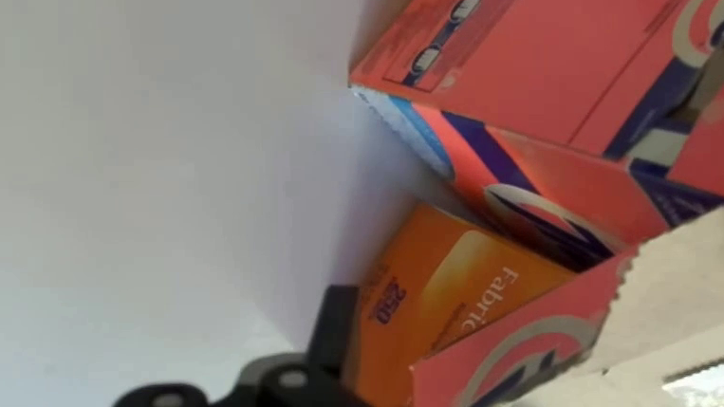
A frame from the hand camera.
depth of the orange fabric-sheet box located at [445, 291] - 12.3 in.
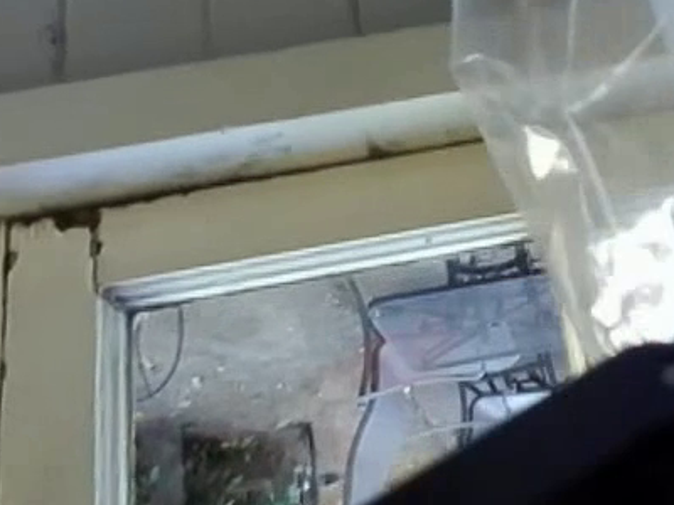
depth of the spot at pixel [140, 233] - 27.5 in.
